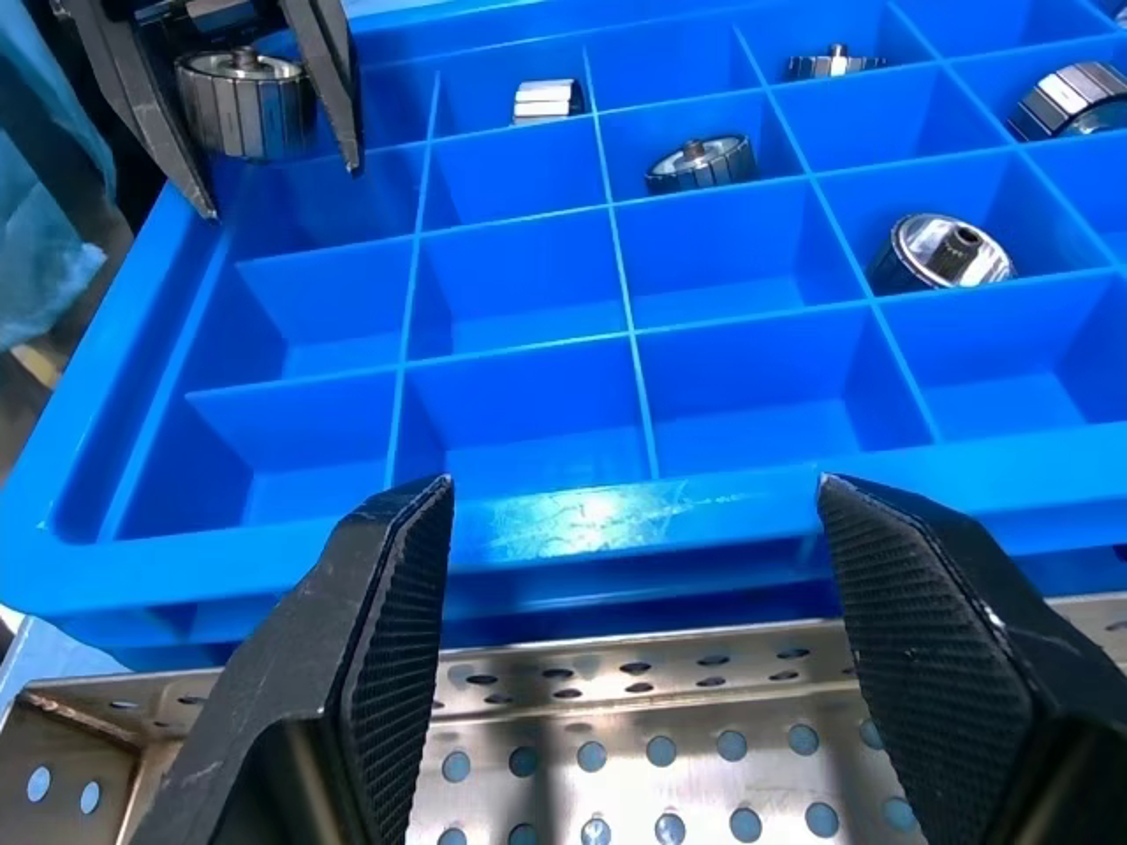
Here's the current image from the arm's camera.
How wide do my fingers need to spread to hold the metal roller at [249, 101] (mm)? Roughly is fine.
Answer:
31
